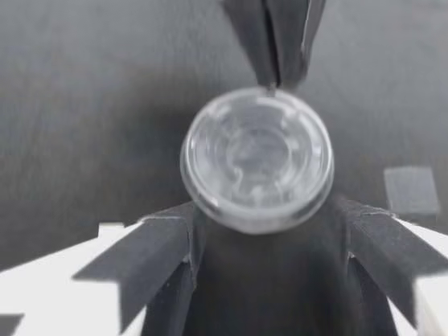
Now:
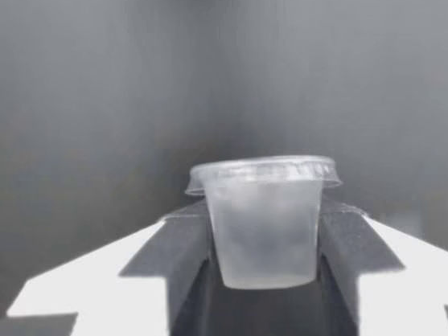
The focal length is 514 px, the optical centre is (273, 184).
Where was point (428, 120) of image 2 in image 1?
[447, 55]
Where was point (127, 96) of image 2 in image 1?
[88, 8]
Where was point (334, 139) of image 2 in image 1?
[335, 72]
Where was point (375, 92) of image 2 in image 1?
[385, 20]
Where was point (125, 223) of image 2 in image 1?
[79, 160]
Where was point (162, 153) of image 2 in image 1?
[128, 78]
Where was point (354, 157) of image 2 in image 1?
[358, 94]
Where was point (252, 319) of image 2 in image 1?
[229, 280]
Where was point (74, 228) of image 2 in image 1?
[15, 163]
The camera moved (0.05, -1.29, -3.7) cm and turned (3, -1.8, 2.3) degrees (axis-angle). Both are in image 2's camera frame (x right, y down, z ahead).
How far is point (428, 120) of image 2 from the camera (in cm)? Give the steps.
Same point in image 1: (447, 55)
Lens distortion: small
Corrected for the turn = (447, 55) rotated by (-3, 1.8, -2.3) degrees = (458, 75)
Parallax in y = 75 - 120 = -45 px
Pixels from centre = 75 - 184 = -109 px
Depth = (focal length × move down - pixels from centre × move ahead) / parallax = (514 × (-1.29) - (-109) × (-3.7)) / (-45) = (-663.06 - 403.3) / (-45) = -1066.36 / (-45) = 23.7 cm
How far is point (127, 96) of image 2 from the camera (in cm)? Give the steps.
Same point in image 1: (88, 8)
Lens distortion: small
Corrected for the turn = (88, 8) rotated by (-3, 1.8, -2.3) degrees = (103, 46)
Parallax in y = 46 - 96 = -50 px
Pixels from centre = 46 - 184 = -138 px
Depth = (focal length × move down - pixels from centre × move ahead) / parallax = (514 × (-1.29) - (-138) × (-3.7)) / (-50) = (-663.06 - 510.6) / (-50) = -1173.66 / (-50) = 23.5 cm
